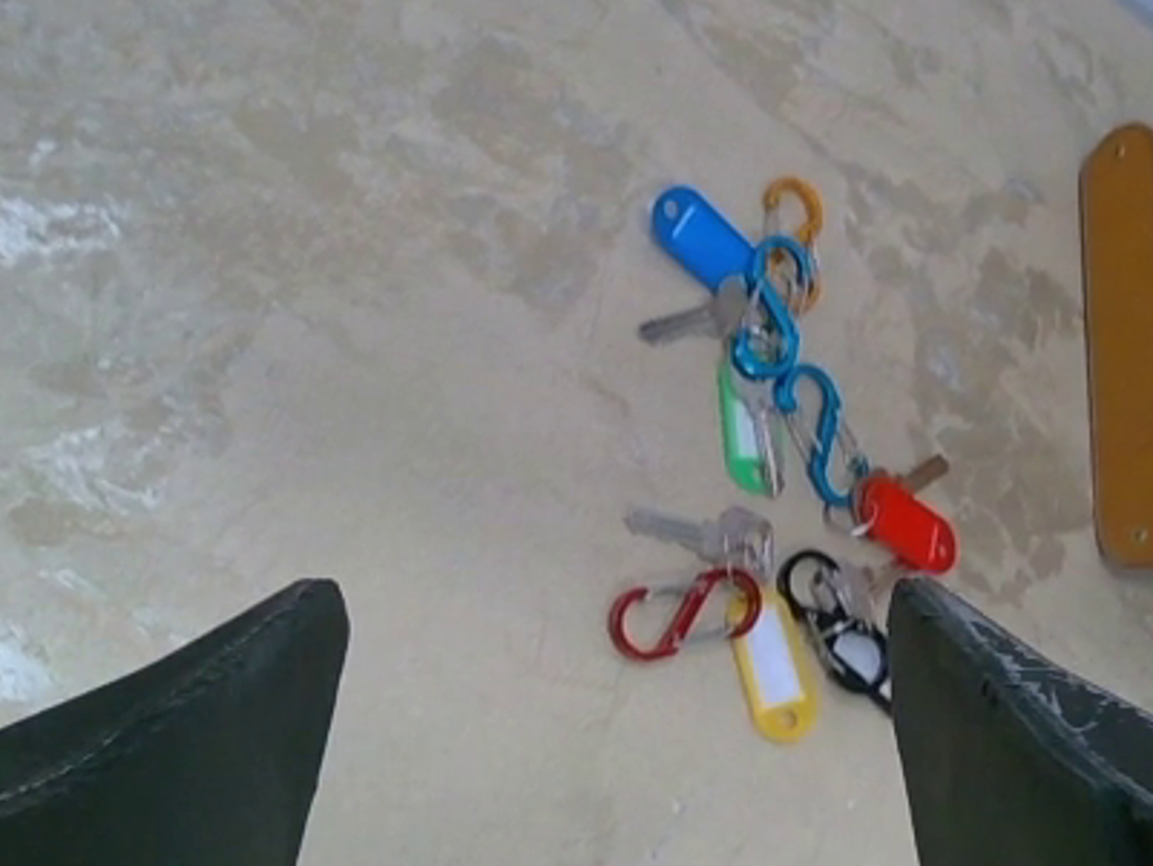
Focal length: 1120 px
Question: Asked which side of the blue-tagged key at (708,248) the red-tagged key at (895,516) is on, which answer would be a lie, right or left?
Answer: left

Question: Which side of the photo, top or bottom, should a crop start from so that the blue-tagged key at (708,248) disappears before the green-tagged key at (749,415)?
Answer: top

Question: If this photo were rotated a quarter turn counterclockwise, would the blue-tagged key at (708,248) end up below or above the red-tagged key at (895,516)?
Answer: below

